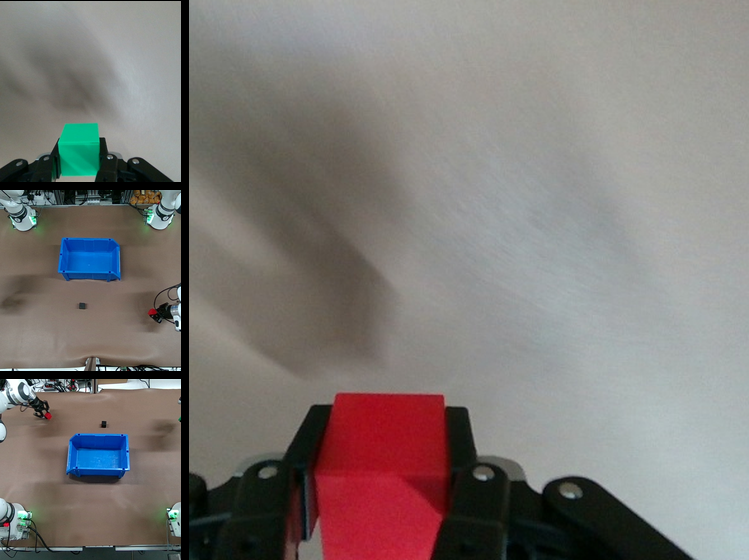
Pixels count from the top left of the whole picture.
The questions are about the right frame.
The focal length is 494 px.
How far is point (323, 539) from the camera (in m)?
0.13
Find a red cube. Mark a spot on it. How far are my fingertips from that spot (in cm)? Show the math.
Where the fingertips would meet: at (387, 455), depth ≈ 16.4 cm
Red cube: at (381, 479), depth ≈ 12.5 cm
Forward = object depth - fingertip depth = 12.5 - 16.4 = -3.9 cm
Right of the fingertips ≈ 0.1 cm
Down from the fingertips ≈ -0.9 cm
Distance = √(forward² + right² + down²) = √((-3.9)² + 0.1² + (-0.9)²) = 4.0 cm
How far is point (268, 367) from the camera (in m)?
0.18
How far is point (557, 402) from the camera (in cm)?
21.3
